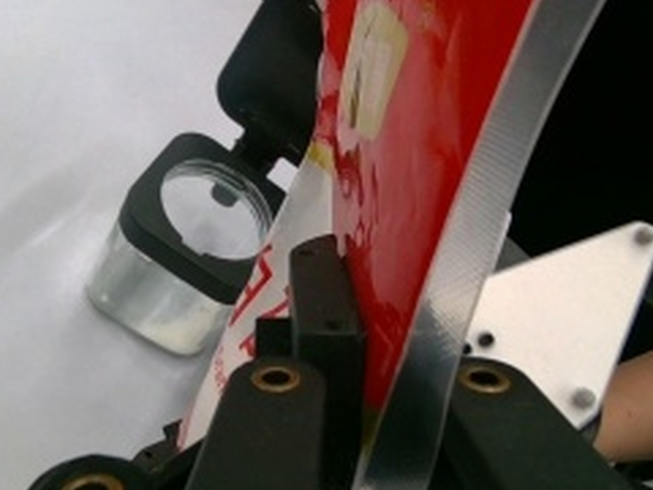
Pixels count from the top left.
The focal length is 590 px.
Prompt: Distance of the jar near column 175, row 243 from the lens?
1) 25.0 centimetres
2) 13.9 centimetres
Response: 1) 25.0 centimetres

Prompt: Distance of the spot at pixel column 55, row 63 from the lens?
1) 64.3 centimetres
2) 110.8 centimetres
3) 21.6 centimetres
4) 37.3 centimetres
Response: 4) 37.3 centimetres

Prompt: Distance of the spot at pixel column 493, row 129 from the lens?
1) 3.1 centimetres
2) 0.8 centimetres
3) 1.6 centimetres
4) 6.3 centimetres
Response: 4) 6.3 centimetres

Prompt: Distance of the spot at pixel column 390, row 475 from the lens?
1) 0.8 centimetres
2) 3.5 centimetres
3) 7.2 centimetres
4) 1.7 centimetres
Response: 3) 7.2 centimetres

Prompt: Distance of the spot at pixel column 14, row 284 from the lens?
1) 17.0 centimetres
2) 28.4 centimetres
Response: 2) 28.4 centimetres

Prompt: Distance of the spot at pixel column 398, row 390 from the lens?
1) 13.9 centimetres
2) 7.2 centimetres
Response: 2) 7.2 centimetres

